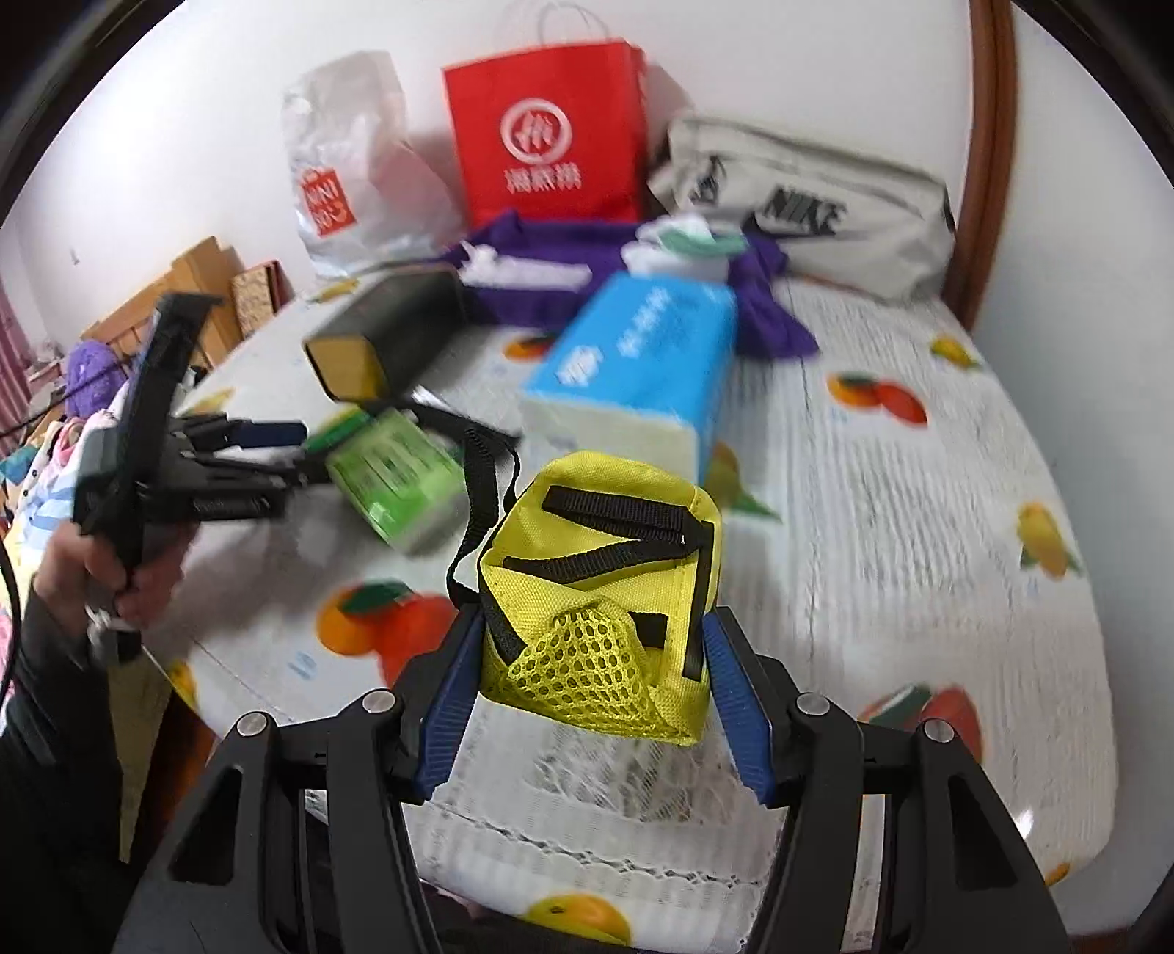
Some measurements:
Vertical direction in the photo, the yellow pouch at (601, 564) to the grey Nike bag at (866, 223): up.
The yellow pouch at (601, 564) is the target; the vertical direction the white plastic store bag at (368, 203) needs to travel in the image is down.
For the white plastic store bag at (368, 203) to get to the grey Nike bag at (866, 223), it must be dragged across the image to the right.
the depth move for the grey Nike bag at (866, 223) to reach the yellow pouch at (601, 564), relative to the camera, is closer
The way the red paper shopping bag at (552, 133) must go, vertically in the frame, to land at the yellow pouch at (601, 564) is down.
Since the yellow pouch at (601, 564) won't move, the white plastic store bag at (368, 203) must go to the right in the image to meet it.
